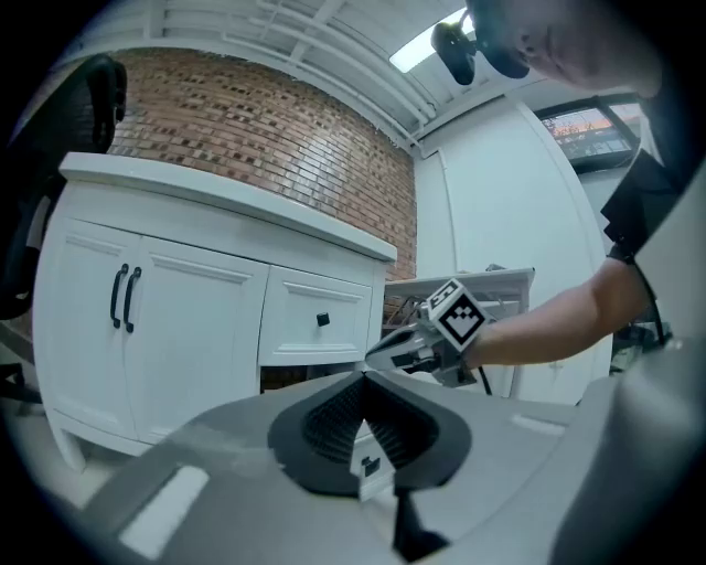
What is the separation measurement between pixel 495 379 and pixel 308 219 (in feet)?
2.74

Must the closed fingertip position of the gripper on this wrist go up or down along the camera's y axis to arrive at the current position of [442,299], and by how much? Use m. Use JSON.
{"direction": "up", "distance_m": 0.031}

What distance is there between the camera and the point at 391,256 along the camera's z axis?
493mm

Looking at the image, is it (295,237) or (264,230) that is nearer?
(264,230)

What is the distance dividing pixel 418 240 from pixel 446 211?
32.1 centimetres

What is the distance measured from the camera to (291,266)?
365mm

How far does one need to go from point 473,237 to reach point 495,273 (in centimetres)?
72.5

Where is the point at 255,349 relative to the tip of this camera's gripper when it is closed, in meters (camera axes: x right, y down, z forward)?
(-0.214, 0.083, 0.196)

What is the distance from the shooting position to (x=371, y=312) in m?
0.48

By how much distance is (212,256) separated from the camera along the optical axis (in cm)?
26.5

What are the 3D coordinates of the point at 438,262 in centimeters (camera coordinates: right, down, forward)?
(63.4, -16.7, 117.7)

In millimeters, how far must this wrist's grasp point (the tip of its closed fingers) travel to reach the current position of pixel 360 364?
407

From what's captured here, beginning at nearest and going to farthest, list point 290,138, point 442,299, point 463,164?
point 442,299 → point 290,138 → point 463,164

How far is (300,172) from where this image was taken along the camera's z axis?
80.2 cm

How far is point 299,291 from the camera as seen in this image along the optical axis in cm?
36.7

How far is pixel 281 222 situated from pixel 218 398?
1.313ft

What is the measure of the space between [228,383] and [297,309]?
21.8cm

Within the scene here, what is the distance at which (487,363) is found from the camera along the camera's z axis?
0.688 ft

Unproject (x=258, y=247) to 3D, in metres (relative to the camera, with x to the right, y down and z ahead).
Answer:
(-0.203, -0.077, 0.321)

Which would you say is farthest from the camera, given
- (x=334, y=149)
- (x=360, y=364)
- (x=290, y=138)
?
(x=334, y=149)

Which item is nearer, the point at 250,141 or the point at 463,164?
the point at 250,141

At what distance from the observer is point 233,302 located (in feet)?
0.94

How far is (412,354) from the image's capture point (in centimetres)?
22.1

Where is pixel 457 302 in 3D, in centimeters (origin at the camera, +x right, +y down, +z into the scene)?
(13.5, 2.5, 19.9)

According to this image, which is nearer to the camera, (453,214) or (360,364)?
(360,364)

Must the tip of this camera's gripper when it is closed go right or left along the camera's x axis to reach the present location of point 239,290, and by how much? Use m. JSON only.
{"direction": "left", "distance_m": 0.238}

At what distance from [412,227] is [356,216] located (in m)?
0.56
